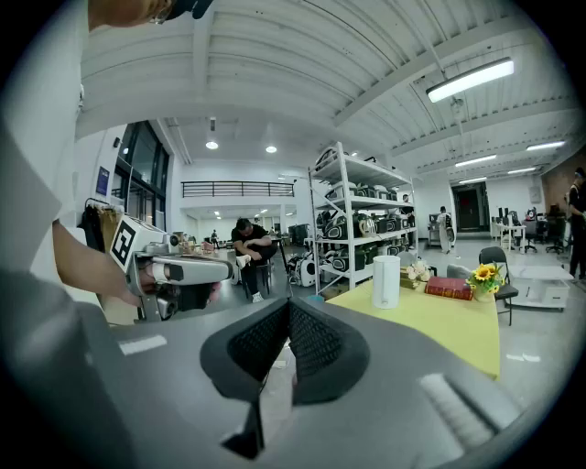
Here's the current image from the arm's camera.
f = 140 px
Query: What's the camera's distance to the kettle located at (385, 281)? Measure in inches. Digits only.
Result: 20.4
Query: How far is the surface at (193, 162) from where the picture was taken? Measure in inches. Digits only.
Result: 236.9
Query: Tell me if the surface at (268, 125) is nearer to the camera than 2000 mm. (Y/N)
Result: N
